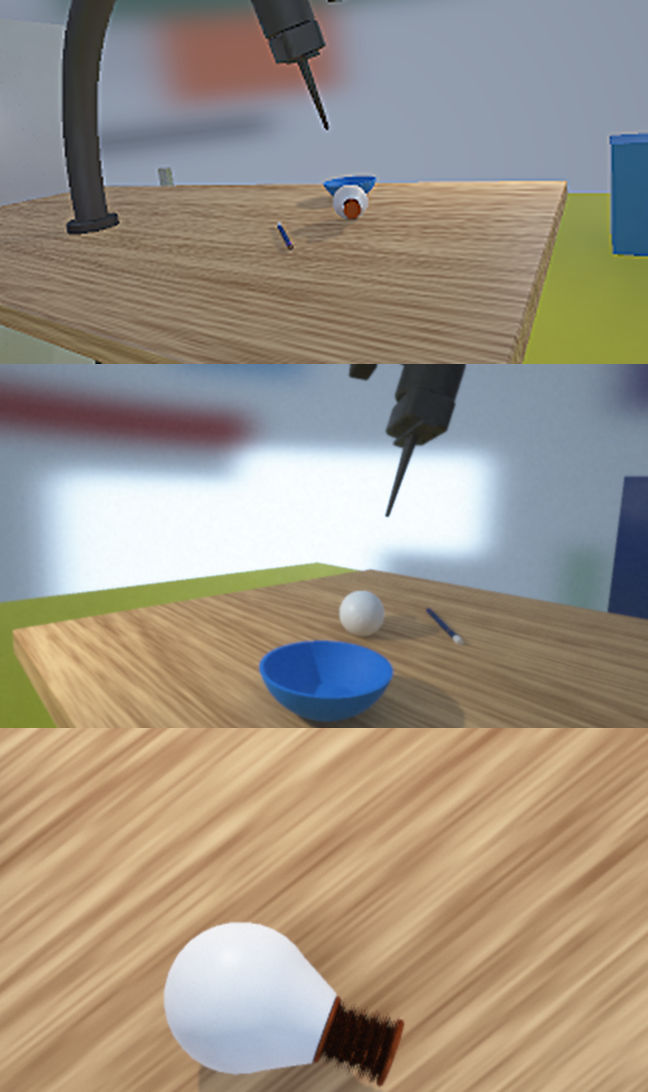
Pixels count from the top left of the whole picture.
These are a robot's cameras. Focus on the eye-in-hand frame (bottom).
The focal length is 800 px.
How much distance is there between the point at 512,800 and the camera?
0.317 m

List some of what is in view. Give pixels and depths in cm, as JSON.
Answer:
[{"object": "bulb", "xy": [268, 1007], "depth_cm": 26.2}]

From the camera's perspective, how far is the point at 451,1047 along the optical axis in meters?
0.309

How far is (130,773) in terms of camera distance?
1.063 ft

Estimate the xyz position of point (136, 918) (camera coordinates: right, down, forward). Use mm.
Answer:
(-75, 3, 318)

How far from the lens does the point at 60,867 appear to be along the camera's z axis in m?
0.321

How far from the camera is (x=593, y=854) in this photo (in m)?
0.314

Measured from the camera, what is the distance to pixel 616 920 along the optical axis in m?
0.311

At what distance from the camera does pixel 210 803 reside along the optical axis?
0.321 metres

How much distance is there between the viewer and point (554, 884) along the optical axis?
313 mm

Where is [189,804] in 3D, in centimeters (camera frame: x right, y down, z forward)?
(-5.5, -4.3, 32.2)
